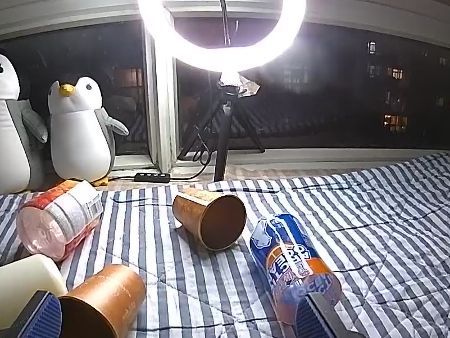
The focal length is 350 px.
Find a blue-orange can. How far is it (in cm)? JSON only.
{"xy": [295, 266], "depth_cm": 30.5}
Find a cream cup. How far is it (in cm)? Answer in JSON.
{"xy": [10, 296], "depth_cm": 28.3}
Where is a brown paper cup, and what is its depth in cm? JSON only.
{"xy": [104, 314], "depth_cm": 25.8}
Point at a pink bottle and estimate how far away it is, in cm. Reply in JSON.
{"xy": [60, 224], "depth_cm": 39.6}
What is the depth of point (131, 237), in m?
0.478
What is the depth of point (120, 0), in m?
0.561
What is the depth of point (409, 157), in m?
0.747
